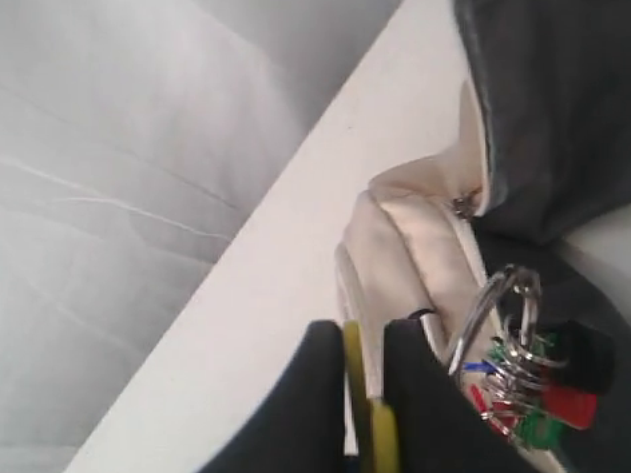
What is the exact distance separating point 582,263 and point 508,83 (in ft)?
0.46

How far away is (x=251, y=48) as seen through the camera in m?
0.68

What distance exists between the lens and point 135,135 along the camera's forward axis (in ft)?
2.16

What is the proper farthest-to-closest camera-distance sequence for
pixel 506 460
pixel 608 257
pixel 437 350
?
pixel 608 257 → pixel 437 350 → pixel 506 460

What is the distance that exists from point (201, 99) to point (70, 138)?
0.14m

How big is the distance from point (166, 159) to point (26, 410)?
12.91 inches

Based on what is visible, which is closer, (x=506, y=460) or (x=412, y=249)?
(x=506, y=460)

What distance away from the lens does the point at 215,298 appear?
699 millimetres

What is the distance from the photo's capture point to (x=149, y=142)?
0.67 m

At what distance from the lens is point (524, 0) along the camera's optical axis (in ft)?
1.42

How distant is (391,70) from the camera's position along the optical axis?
2.207ft

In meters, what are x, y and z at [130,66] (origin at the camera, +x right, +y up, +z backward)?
(-0.170, 0.157, -0.611)

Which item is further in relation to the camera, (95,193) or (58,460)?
(58,460)

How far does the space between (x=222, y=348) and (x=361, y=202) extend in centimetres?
29.7

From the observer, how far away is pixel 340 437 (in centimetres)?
9.5

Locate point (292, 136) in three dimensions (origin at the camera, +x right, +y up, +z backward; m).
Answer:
(-0.028, 0.121, -0.794)

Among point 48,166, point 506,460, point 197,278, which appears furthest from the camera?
point 197,278

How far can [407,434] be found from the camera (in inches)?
3.24

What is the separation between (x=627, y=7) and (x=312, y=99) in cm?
37.8

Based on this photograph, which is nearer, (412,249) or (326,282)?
(412,249)

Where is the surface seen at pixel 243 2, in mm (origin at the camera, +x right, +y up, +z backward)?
(-71, 232, -644)

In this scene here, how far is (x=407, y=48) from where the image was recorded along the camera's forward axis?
671 mm

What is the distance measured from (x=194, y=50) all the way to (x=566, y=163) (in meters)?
0.38
